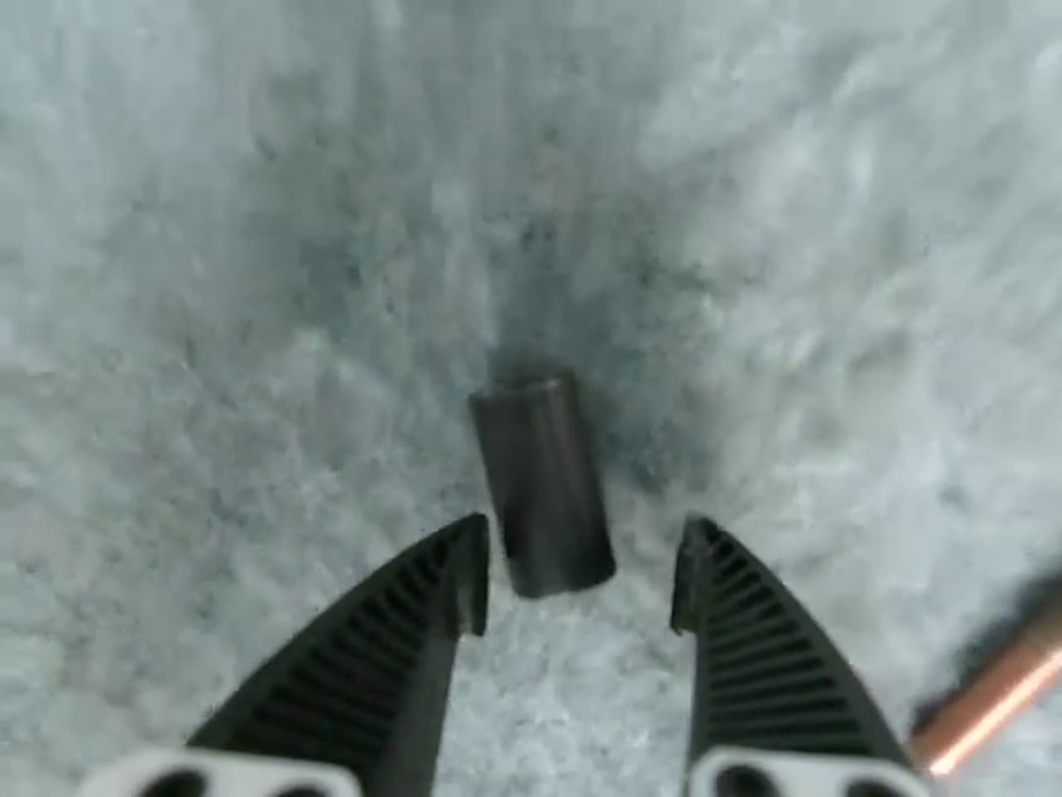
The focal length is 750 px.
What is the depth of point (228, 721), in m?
0.08
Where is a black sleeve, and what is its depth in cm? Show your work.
Pixel: (535, 467)
Endpoints: (491, 494), (598, 469)
Size in the image = √((598 - 491)² + (494 - 469)²) = 110 px
Actual size ≈ 1.9 cm
Distance = focal length × actual size / size in the image = 750 × 1.9 / 110 = 13.0 cm
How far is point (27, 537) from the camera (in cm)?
13.1
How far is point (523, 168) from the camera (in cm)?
13.4
